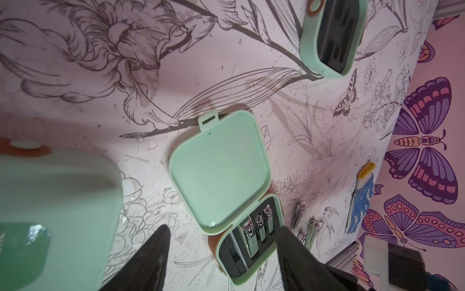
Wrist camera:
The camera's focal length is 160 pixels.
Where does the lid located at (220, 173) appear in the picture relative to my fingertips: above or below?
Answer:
above
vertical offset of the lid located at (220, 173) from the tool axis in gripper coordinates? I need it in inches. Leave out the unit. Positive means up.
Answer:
-0.9
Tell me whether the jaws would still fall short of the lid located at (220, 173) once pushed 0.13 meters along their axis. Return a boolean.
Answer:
false
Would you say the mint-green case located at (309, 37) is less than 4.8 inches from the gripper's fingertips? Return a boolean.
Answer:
false
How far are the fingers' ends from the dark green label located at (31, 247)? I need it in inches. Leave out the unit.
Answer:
4.3
